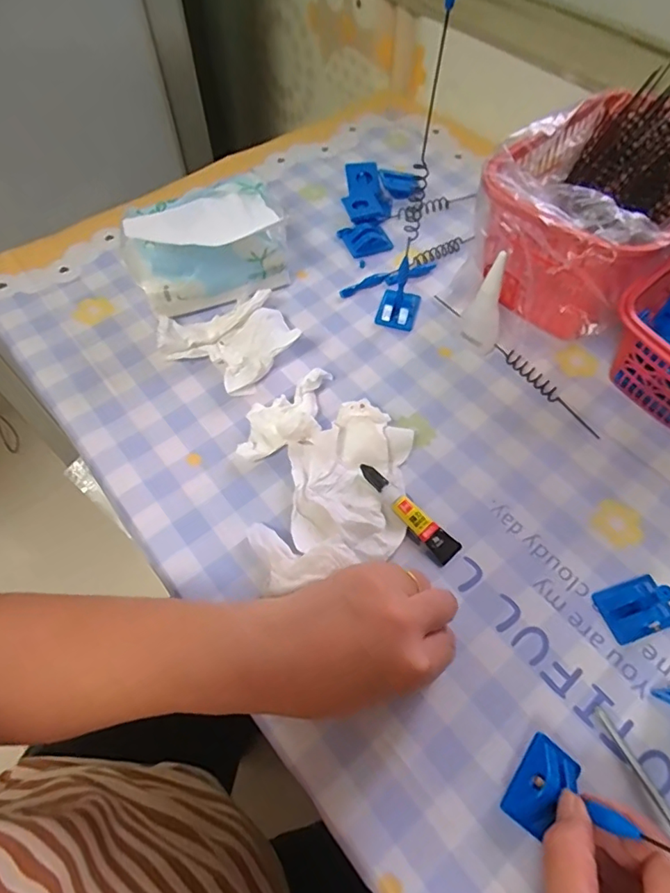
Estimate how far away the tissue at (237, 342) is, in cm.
43.6
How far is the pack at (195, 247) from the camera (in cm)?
45.8
